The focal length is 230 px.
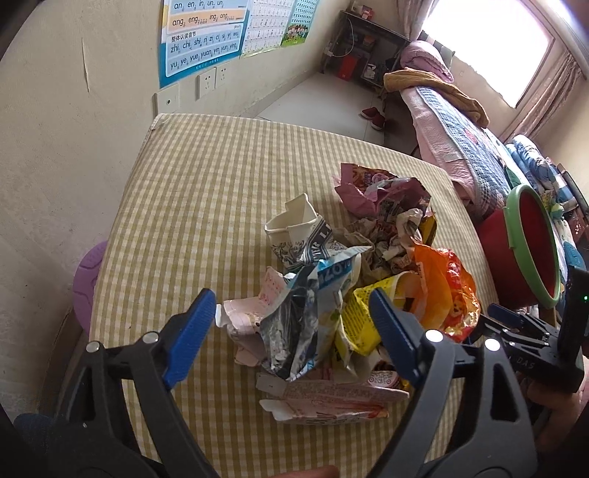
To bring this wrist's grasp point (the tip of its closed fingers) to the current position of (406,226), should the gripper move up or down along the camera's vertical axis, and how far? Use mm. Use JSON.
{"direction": "up", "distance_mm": 39}

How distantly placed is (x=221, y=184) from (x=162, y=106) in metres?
0.451

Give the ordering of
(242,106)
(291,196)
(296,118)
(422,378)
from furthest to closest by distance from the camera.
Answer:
(296,118) > (242,106) > (291,196) > (422,378)

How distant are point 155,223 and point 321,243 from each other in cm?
16.0

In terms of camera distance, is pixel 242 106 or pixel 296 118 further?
pixel 296 118

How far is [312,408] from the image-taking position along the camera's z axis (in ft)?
0.380

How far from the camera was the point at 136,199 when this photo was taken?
0.193m

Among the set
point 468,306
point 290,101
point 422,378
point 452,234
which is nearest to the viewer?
point 422,378

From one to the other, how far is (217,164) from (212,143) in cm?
4.1

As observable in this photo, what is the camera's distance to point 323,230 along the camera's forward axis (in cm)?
20.5

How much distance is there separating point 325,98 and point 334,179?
4.993 ft

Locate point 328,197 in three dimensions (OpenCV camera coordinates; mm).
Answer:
(41, -39, 261)

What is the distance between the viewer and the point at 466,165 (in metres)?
0.409

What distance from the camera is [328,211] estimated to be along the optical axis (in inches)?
9.83

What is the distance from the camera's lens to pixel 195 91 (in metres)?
0.559

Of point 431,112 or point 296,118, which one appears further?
point 296,118

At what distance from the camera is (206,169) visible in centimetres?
23.7

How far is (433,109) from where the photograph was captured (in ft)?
2.224

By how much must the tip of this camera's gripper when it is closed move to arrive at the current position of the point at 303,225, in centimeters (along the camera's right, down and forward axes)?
(0.9, -3.9, 4.4)

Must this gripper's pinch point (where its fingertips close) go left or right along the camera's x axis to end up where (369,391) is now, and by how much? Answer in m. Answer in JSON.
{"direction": "right", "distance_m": 0.054}

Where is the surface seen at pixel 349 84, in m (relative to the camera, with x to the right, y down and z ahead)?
(0.562, -1.450, 1.852)

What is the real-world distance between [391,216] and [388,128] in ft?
4.510

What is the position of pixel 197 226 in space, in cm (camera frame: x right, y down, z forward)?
(-8.8, -0.4, 19.9)

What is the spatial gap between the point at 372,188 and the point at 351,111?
1549mm

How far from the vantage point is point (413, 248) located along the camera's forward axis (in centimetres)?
17.8

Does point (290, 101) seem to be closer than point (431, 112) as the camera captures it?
No

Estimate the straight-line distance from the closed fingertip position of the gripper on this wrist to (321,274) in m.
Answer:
0.021
